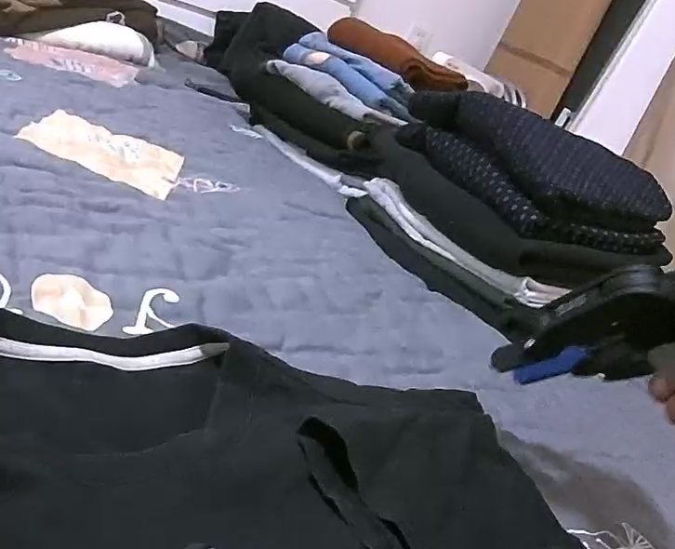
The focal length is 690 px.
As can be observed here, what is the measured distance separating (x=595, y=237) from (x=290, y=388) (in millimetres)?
466

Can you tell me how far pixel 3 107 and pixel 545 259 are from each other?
66.5 centimetres

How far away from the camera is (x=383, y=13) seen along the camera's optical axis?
6.453ft

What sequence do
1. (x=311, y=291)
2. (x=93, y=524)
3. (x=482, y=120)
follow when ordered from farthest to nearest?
(x=482, y=120)
(x=311, y=291)
(x=93, y=524)

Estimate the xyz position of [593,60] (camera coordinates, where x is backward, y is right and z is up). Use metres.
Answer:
(-1.937, 0.751, 0.665)

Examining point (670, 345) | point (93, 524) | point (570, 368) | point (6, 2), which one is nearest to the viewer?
point (93, 524)

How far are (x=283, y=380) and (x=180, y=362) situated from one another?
64mm

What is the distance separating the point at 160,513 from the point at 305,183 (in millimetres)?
757

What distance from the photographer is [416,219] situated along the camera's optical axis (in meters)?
0.860

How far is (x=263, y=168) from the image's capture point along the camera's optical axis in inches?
39.23

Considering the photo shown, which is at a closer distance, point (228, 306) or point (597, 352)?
point (597, 352)

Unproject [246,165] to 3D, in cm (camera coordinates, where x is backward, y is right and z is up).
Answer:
(-98.5, -12.9, 15.8)

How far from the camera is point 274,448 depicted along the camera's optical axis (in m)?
0.364

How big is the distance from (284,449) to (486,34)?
6.719 ft

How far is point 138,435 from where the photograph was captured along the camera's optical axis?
13.37 inches

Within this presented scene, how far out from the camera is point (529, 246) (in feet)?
2.292

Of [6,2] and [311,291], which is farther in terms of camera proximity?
[6,2]

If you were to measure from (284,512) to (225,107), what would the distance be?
1109 mm

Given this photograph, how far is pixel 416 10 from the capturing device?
6.571ft

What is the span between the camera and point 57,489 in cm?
27.2

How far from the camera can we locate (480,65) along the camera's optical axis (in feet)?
7.225

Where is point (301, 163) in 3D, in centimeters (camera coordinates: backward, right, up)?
(-111.2, -5.8, 17.9)

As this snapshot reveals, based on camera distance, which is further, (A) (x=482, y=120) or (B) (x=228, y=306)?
(A) (x=482, y=120)
